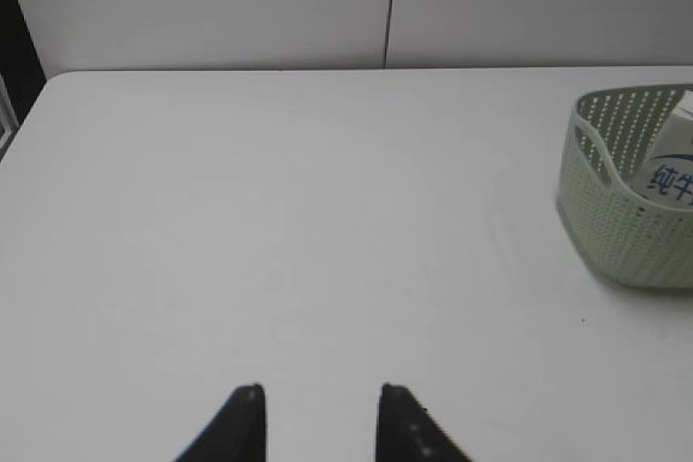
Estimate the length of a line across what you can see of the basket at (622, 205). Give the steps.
Real size ≈ 15.1 cm
Edges: (625, 88), (625, 283)
Size in pixels = 283 − 88 = 195 px
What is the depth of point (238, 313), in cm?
41.6
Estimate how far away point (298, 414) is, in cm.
36.3
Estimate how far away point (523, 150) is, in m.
0.53
